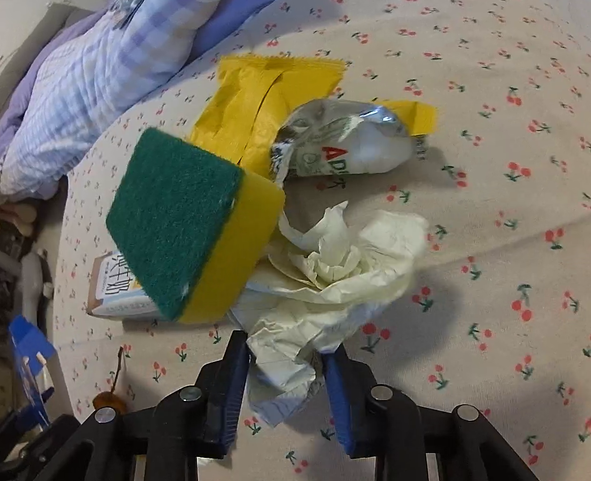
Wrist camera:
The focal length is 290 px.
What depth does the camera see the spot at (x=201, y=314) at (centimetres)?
10.2
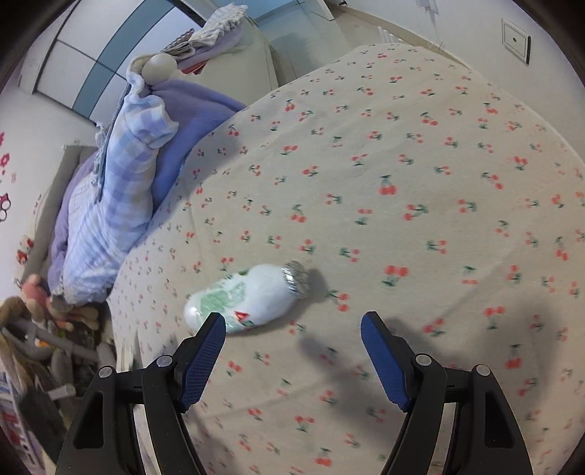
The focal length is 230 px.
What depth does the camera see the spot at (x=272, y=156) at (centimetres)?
21.9
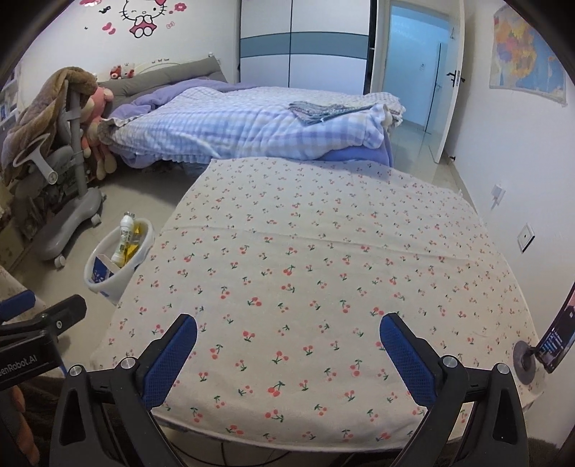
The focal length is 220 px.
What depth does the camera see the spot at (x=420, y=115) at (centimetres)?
279.9
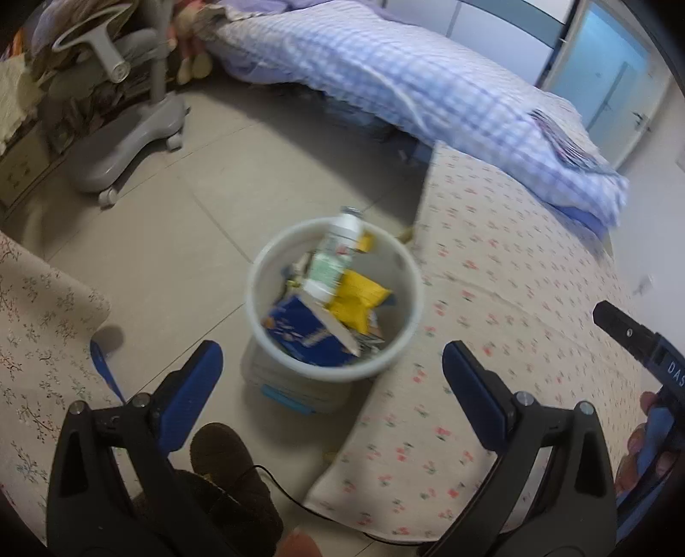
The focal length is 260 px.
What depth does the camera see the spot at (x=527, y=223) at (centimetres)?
36.8
